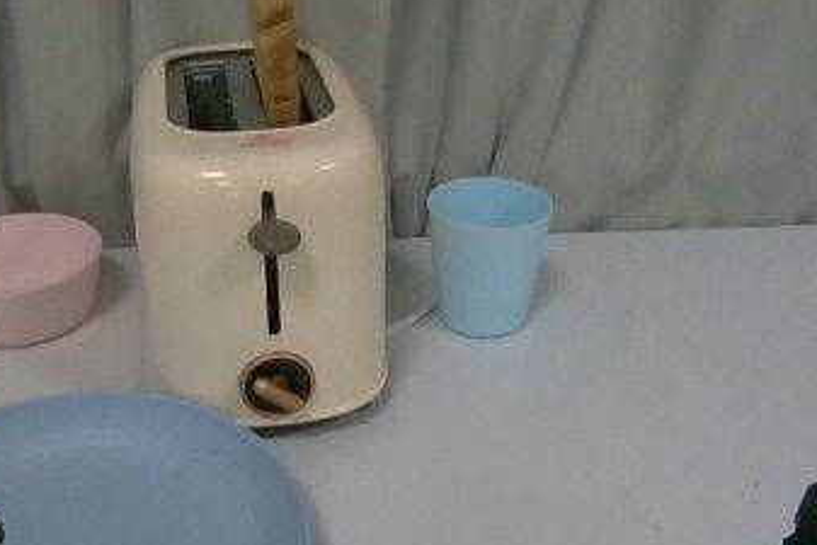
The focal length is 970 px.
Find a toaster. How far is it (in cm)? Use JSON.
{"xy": [263, 224], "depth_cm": 45.6}
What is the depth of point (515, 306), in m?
0.603
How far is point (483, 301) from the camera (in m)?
0.596
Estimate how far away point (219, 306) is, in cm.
48.2
